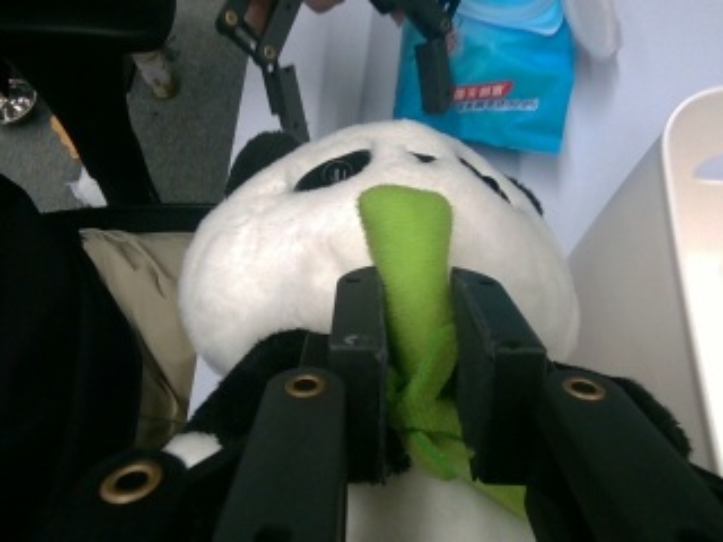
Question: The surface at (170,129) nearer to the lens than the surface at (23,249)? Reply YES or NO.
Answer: NO

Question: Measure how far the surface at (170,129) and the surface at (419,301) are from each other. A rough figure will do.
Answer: About 126 cm

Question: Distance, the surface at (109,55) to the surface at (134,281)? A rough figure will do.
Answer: About 19 cm

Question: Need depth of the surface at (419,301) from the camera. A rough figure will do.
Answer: About 10 cm

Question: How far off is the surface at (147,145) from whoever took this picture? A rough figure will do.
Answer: About 119 cm

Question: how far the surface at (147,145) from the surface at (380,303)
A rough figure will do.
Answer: About 126 cm

